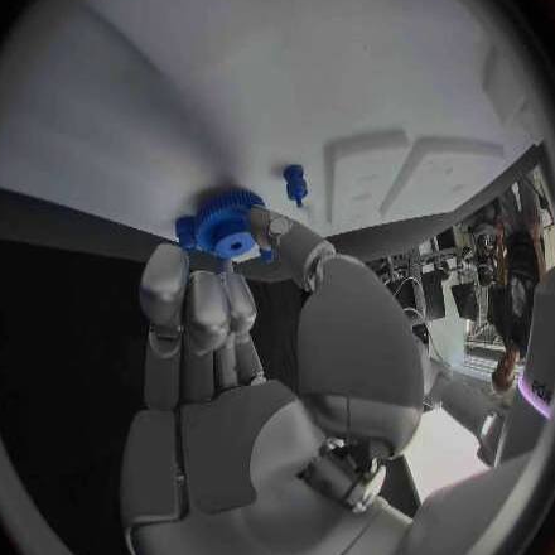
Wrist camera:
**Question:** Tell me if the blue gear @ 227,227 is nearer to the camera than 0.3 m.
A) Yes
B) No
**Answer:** A

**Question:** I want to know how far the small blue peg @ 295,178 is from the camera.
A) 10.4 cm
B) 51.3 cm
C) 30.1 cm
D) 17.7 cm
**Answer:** A

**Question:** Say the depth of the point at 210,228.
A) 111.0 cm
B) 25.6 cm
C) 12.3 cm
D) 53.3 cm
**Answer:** C

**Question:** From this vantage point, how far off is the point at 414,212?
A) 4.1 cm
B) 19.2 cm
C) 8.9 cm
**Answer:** B

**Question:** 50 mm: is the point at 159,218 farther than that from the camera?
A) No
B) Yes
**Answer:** B

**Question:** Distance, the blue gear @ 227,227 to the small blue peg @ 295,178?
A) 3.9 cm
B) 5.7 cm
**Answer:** B

